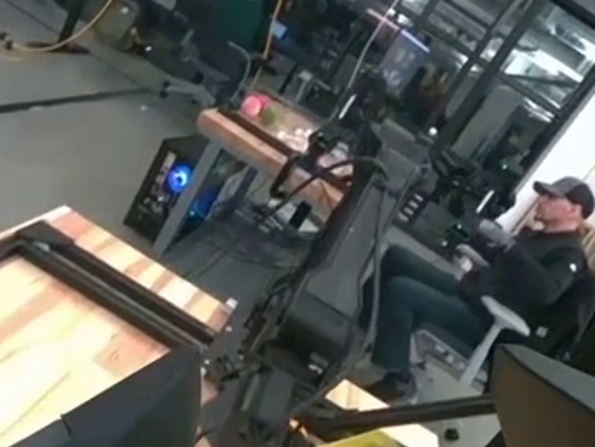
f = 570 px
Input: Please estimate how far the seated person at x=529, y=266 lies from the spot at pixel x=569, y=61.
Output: 2.94 metres
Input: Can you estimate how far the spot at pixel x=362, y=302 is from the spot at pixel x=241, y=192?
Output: 2.70 metres
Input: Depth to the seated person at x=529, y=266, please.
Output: 2.28 metres
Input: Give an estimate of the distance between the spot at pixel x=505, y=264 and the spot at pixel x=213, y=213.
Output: 1.49 metres
